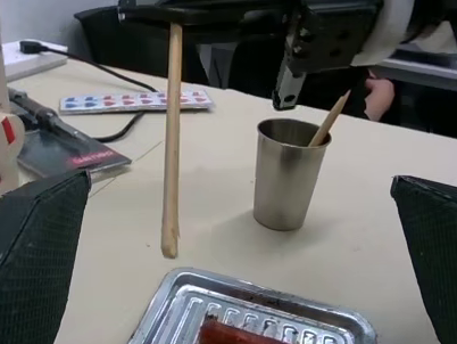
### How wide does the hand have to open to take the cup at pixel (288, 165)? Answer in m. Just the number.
0.056

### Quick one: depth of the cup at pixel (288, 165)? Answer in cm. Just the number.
38.8

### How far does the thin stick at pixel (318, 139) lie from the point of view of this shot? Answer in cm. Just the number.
38.0

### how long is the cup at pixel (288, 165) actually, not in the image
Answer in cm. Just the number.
10.7

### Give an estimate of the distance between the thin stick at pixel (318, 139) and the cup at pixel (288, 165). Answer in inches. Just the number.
1.3

